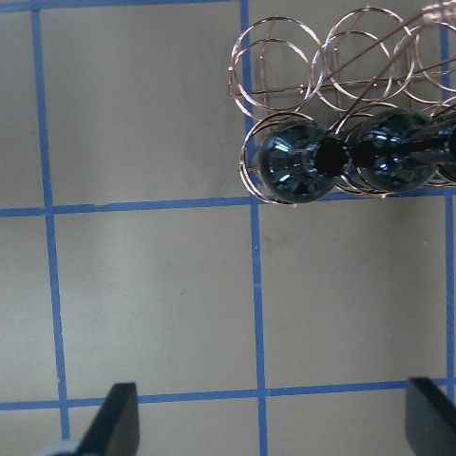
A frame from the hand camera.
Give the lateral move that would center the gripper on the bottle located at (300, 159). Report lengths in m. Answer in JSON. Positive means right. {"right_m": 0.030}
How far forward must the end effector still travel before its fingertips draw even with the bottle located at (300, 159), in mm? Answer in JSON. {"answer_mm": 137}
